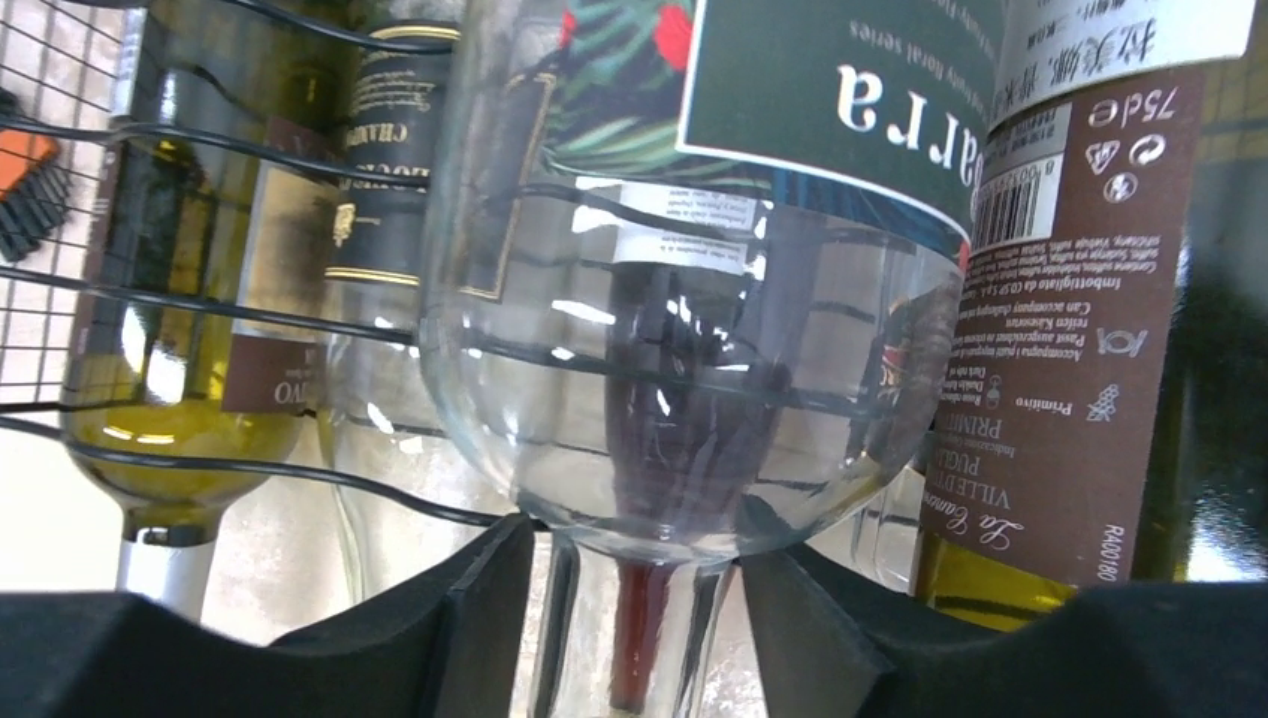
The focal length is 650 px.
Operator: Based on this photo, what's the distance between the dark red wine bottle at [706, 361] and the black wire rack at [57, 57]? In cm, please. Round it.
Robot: 38
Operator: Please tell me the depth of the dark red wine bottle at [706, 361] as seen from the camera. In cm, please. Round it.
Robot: 8
